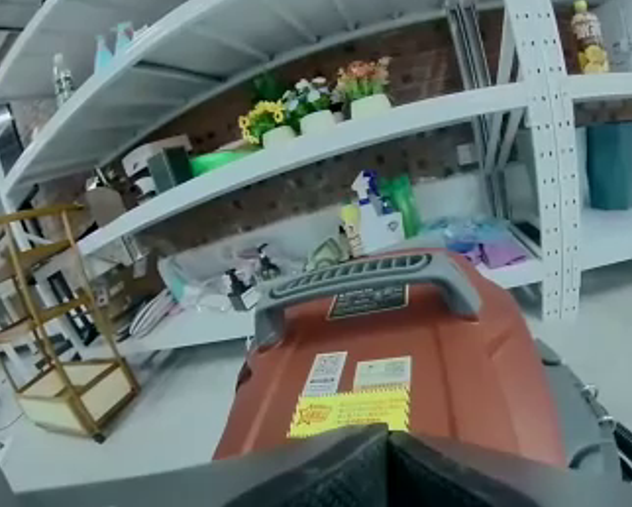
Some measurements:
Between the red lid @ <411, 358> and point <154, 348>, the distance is 1.194 meters.
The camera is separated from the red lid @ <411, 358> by 0.149 meters.
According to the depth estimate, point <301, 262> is 1.127 meters from the camera.
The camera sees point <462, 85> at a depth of 1.032 meters.
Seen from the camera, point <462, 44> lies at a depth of 0.919 meters.
